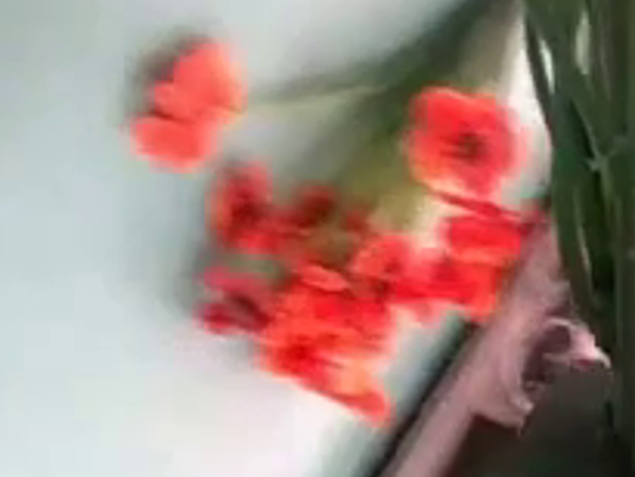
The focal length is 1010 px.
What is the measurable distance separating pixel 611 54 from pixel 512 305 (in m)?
0.42

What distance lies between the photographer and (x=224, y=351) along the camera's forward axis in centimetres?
35.7

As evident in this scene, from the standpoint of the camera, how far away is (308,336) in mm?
347

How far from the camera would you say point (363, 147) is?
36.5 cm

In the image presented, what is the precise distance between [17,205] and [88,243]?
0.03 meters

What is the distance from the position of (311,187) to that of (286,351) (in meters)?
0.06

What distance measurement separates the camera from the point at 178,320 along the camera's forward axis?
33.2cm

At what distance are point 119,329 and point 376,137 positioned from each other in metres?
0.11

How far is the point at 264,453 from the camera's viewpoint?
400 millimetres

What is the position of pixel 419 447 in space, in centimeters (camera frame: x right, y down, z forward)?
(5.1, 10.0, 48.2)

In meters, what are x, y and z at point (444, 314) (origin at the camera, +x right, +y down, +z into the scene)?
(0.062, 0.036, 0.479)

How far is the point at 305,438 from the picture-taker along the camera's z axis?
0.42m

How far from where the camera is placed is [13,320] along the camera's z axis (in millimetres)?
281

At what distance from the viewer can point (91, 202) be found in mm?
287

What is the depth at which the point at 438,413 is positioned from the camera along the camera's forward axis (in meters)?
0.48

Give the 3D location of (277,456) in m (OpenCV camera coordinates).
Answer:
(-0.014, 0.086, 0.409)
